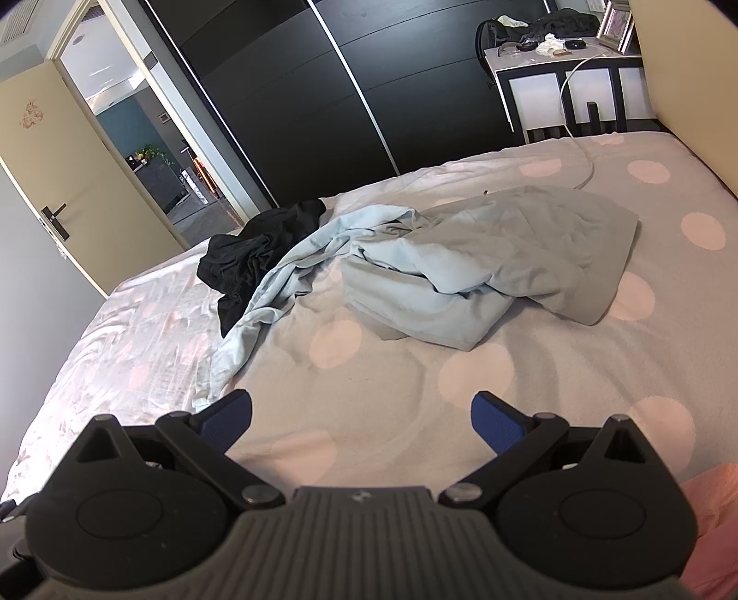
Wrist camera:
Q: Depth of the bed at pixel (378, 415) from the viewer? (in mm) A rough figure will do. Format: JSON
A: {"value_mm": 327}
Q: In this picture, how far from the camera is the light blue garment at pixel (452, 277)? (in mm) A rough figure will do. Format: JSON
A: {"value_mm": 339}
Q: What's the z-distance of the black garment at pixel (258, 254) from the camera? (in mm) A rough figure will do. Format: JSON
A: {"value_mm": 595}
